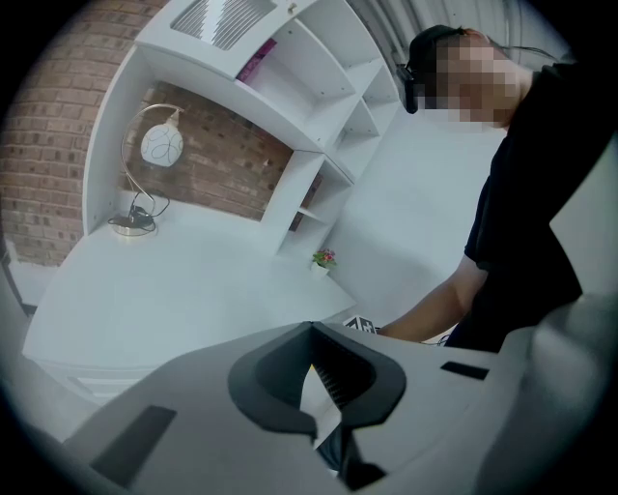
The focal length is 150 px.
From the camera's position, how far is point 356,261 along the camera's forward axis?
0.903 metres

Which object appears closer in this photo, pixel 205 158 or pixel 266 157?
pixel 205 158

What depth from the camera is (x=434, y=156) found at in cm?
63.2

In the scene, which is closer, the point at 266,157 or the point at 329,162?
the point at 329,162

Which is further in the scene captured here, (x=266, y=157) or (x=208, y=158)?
(x=266, y=157)

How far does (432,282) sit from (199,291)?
970mm

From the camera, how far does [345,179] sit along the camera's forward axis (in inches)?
28.13

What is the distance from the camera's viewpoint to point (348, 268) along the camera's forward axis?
3.069 feet

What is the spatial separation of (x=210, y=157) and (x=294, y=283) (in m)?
0.690

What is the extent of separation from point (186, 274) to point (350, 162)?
0.932 metres

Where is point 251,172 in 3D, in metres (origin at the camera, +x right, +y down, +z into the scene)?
(-0.306, -0.397, 0.701)

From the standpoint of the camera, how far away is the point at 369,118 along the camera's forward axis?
57.3 cm

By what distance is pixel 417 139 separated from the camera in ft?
2.266

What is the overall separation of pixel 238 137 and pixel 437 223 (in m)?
1.102

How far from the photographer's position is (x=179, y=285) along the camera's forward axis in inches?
11.12

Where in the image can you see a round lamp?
(159, 145)

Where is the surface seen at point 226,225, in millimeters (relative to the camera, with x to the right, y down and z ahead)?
(-409, -105, 664)

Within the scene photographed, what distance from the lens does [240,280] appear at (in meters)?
0.428
